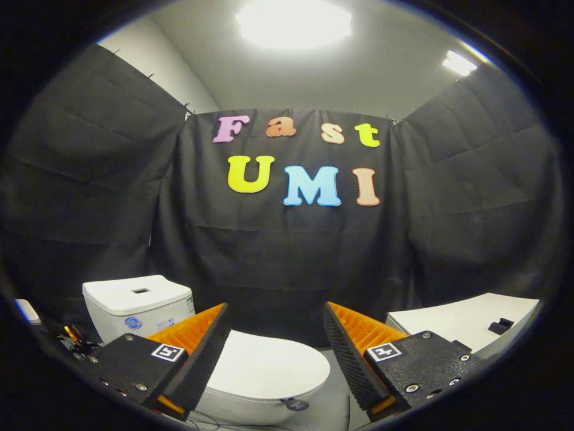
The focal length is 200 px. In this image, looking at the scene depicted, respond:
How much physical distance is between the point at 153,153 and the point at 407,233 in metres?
1.789

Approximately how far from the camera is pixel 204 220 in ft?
3.749

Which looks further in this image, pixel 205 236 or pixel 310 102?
pixel 310 102

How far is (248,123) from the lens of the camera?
1259mm

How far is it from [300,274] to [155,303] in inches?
33.31

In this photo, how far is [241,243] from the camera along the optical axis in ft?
3.731

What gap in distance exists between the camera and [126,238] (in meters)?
0.876

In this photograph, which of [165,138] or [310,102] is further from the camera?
[310,102]

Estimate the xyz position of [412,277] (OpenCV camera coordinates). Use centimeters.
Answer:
(80.7, 43.9, 100.6)

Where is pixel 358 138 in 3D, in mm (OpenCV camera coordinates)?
(509, -628, 1232)

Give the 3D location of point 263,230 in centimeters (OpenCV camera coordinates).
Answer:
(-14.0, 9.9, 115.5)

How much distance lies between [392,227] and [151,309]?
50.65 inches

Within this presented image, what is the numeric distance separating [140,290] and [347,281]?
1096mm

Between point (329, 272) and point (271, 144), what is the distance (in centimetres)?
101.0

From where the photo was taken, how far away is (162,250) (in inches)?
42.09

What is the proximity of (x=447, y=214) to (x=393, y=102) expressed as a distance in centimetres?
170.1

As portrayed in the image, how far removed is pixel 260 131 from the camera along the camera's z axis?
4.107 feet

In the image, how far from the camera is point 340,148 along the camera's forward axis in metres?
1.223

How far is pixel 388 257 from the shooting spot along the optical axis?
1.085 meters

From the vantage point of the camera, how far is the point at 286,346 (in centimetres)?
49.1
